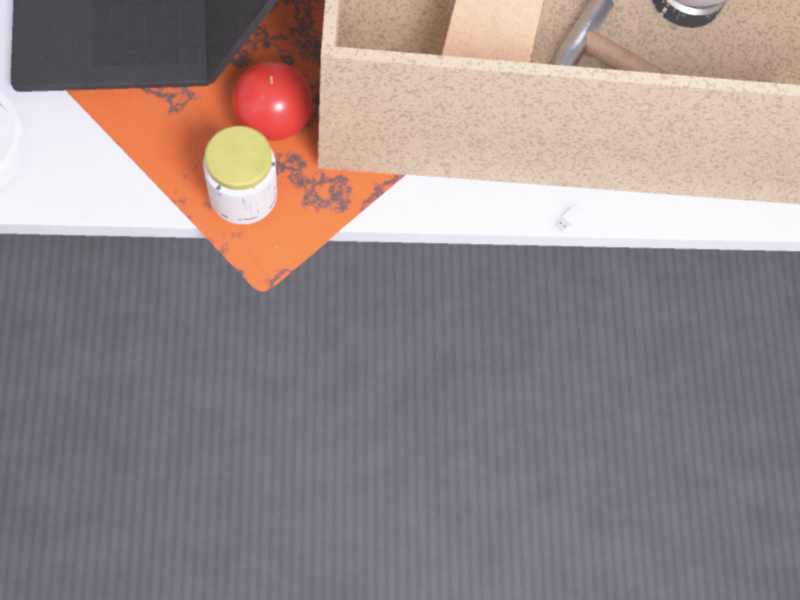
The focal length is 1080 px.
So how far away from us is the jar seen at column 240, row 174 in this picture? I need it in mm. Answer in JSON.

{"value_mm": 1040}

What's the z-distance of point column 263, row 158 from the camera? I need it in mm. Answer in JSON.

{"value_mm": 1048}

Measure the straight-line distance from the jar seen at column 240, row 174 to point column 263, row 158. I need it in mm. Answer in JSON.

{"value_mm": 28}

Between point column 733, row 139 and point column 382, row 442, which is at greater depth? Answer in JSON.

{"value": "point column 382, row 442"}

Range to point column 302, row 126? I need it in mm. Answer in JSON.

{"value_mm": 1131}

